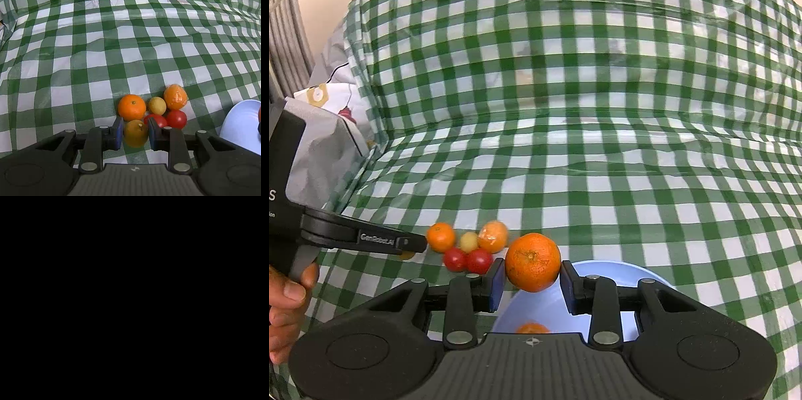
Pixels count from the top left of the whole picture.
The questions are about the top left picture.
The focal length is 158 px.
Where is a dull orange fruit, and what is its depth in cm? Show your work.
Position in the image: (135, 133)
Opposite edges: (135, 119), (136, 147)
Apparent span = sqrt((136 - 135)^2 + (147 - 119)^2) = 28 px
Real span: about 2.5 cm
Distance from the camera = focal length * real span / apparent span = 158 * 2.5 / 28 = 14.1 cm
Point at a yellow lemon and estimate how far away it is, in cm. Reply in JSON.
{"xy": [157, 105], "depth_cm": 22.2}
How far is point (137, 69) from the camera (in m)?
0.26
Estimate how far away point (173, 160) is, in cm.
6.5
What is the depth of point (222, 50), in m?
0.32
